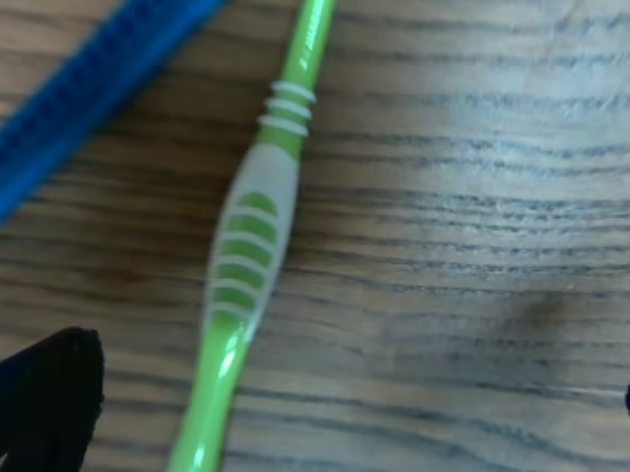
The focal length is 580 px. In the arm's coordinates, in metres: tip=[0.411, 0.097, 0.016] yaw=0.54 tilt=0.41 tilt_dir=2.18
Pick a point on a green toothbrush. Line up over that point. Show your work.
Green toothbrush: pixel (259, 219)
Going straight down, the gripper lands at: (363, 314)
Gap right in the picture ≈ -0.020 m
Gap up in the picture ≈ 0.021 m
Picture right, in the arm's axes = (cos(yaw), sin(yaw)) = (cos(0.54), sin(0.54)) = (0.858, 0.514)
Picture up, in the arm's axes = (-sin(yaw), cos(yaw)) = (-0.514, 0.858)
Move = gap right × picture right + gap up × picture up = -0.020 × (0.858, 0.514) + 0.021 × (-0.514, 0.858) = (-0.028, 0.008) m
Goal = tip + move = (0.411, 0.097) + (-0.028, 0.008) = (0.383, 0.105) m
Length of the move = √((-0.028)² + 0.008²) = 0.029 m
Lined up before moving (within 0.02 m)? 0.029 ≥ 0.02, so no
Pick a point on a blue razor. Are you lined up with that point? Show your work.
Blue razor: pixel (63, 125)
Going straight down, the gripper lands at: (363, 314)
Gap right in the picture ≈ -0.059 m
Gap up in the picture ≈ 0.039 m
Picture right, in the arm's axes = (cos(yaw), sin(yaw)) = (cos(0.54), sin(0.54)) = (0.858, 0.514)
Picture up, in the arm's axes = (-sin(yaw), cos(yaw)) = (-0.514, 0.858)
Move = gap right × picture right + gap up × picture up = -0.059 × (0.858, 0.514) + 0.039 × (-0.514, 0.858) = (-0.071, 0.003) m
Goal = tip + move = (0.411, 0.097) + (-0.071, 0.003) = (0.340, 0.100) m
Length of the move = √((-0.071)² + 0.003²) = 0.071 m
Lined up (within 0.02 m)? 0.071 ≥ 0.02, so no
